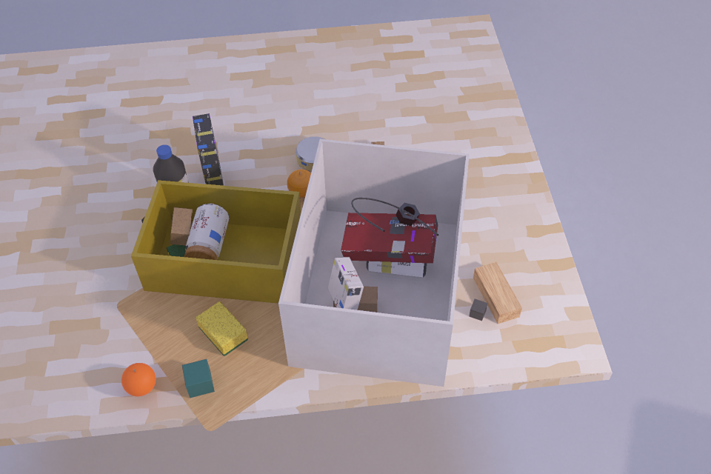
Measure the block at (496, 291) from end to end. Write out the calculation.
Real size: about 12.4 cm
Opposite edges: (483, 266), (511, 319)
Size in pixels = sqrt((511 - 483)^2 + (319 - 266)^2) = 60 px
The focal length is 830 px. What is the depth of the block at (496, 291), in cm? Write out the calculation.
Distance = focal length * real size / size in pixels = 830 * 12.4 / 60 = 171.5 cm
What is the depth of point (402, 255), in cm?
163.1
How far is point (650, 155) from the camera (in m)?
2.95
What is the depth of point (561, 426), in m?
2.31
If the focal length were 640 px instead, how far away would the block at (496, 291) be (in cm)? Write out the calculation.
Distance = focal length * real size / size in pixels = 640 * 12.4 / 60 = 132.3 cm
